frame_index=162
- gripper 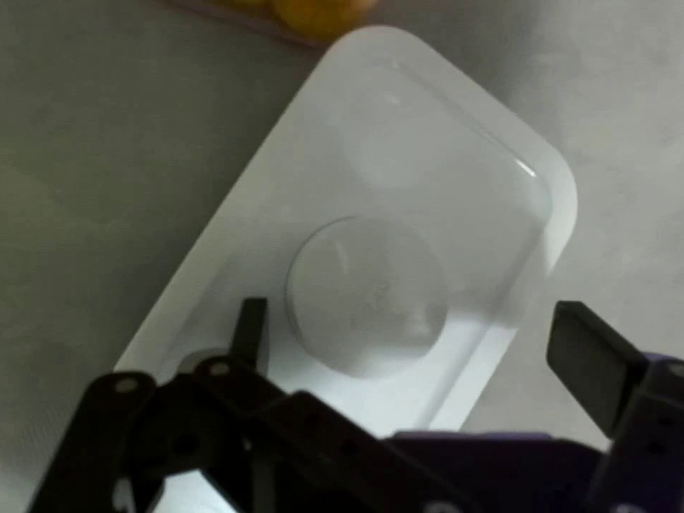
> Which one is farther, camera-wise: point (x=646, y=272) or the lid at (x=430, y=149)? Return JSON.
{"result": "point (x=646, y=272)"}
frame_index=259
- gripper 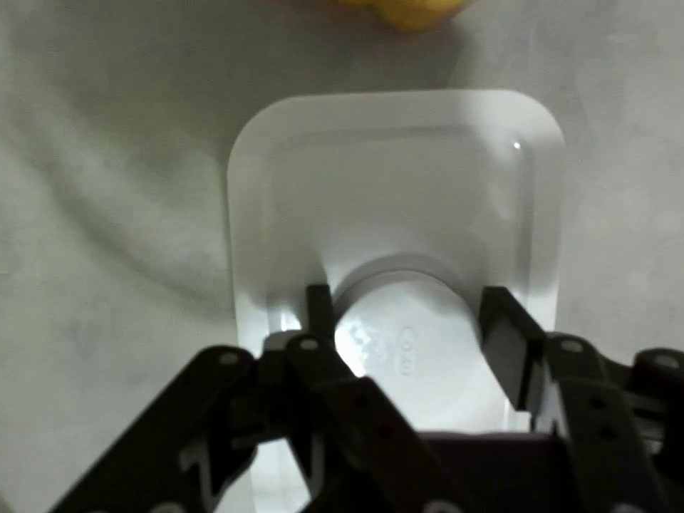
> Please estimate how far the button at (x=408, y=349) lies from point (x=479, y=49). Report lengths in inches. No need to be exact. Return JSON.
{"result_in": 6}
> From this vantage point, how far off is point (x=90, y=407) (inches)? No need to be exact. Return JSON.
{"result_in": 11}
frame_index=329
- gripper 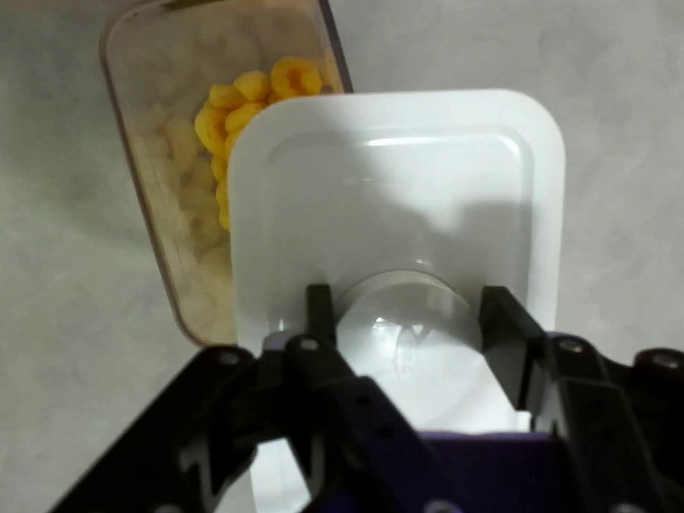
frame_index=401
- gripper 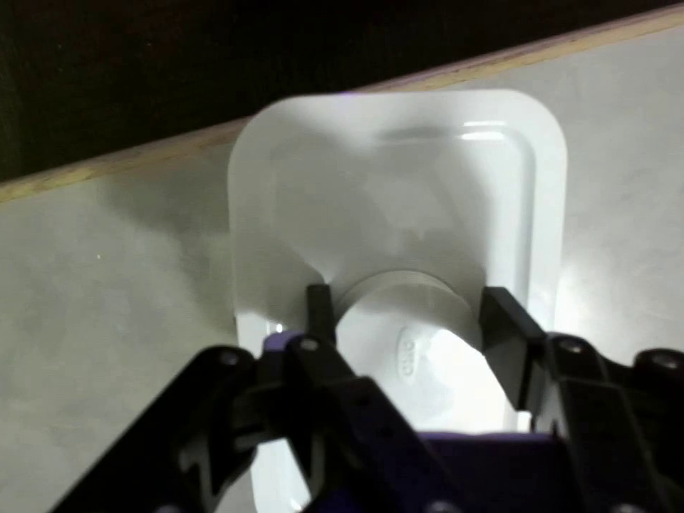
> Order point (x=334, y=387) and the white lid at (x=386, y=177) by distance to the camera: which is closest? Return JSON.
{"result": "point (x=334, y=387)"}
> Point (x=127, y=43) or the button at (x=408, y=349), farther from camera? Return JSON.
{"result": "point (x=127, y=43)"}
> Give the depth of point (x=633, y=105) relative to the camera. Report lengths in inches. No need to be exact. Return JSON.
{"result_in": 13}
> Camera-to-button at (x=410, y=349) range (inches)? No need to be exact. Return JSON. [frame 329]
{"result_in": 6}
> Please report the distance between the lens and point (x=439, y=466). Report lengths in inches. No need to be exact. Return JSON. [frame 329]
{"result_in": 3}
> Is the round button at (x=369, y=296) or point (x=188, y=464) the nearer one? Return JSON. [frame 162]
{"result": "point (x=188, y=464)"}
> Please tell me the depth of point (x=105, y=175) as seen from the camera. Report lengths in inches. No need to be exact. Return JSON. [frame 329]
{"result_in": 15}
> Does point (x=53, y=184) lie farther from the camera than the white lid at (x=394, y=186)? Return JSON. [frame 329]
{"result": true}
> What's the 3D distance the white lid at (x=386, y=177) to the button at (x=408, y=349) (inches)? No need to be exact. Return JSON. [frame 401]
{"result_in": 2}
